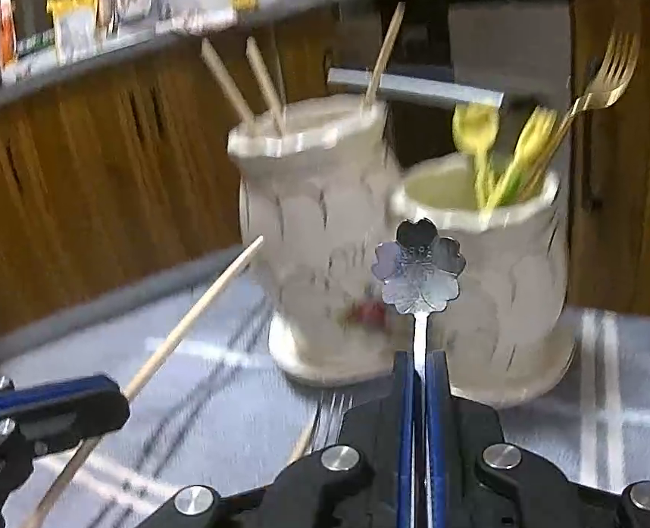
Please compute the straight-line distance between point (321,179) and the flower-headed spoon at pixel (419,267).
9.0 cm.
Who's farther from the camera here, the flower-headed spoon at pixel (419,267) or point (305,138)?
Point (305,138).
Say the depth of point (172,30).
111.7 cm.
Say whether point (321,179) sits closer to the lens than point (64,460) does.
Yes.
